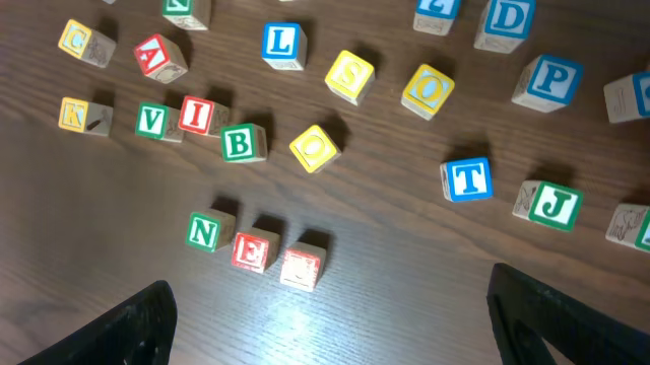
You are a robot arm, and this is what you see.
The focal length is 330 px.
[request] What's the straight-line gap from fingertip to the yellow-lettered cube seen at (315, 150)? Answer in a sentence.
[reply] I'd put it at 0.183 meters.
[request] In which lateral direction, left or right, does the green-faced block seen at (559, 199) sit relative to the gripper? Answer in a sentence.
[reply] I'd say right.
[request] The green-faced block seen at (559, 199): how far in front of the fingers, along the direction the hand points? Tell me briefly.
[reply] Roughly 0.137 meters.
